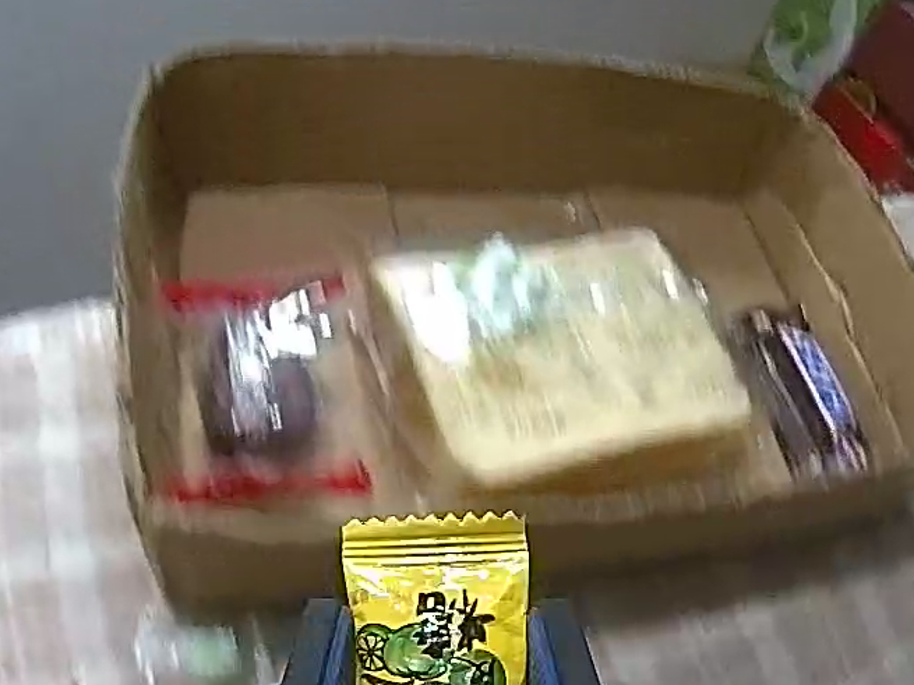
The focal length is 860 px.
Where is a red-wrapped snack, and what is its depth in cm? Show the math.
Position in the image: (265, 349)
Opposite edges: (189, 392), (358, 386)
Span in pixels = sqrt((358 - 189)^2 + (392 - 386)^2) = 169 px
Real span ≈ 4.7 cm
Distance from the camera = focal length * real span / span in pixels = 860 * 4.7 / 169 = 23.9 cm
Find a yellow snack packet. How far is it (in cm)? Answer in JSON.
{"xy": [437, 588], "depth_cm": 12.4}
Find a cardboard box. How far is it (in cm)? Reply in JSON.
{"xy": [282, 166], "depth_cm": 30.2}
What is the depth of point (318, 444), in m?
0.23
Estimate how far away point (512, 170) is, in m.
0.33
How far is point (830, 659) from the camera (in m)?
0.26
